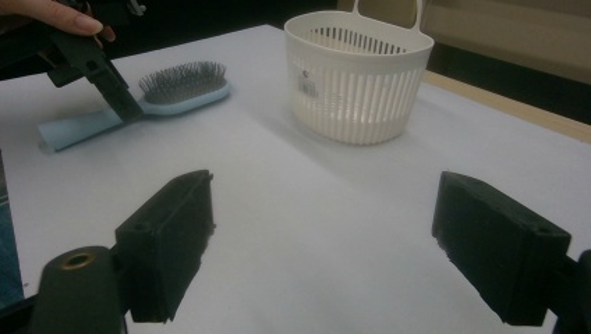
- depth check: the point at [517, 262] vs the basket @ [354, 89], which is farther
- The basket @ [354, 89].
- Is the hairbrush @ [181, 86] more than 0.8 meters from where the picture was taken?
- No.
- Camera-to-point at [34, 228] range? I need it in m.
- About 0.253 meters.
- I'm wondering how far the point at [215, 109] is from the hairbrush @ [181, 86]. I need it in m.
- About 0.053 meters.
- Could you check which is nearer to the camera, the point at [57, 242] or the point at [215, 109]?
- The point at [57, 242].
- In three-dimensional space, how far apart are the basket @ [354, 89] and the point at [358, 263]? I need it in m.
- About 0.168 meters.
- Please give distance of the point at [16, 36] from the point at [166, 103]. I need it in m.
- About 0.146 meters.
- Looking at this photo, is the point at [358, 263] or the point at [166, 103] farther from where the picture was taken?
- The point at [166, 103].
